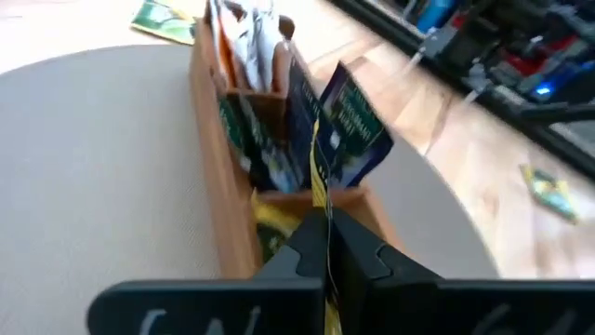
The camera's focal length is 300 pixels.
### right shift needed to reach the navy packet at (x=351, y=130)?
Yes.

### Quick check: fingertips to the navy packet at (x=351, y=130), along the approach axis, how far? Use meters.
0.070 m.

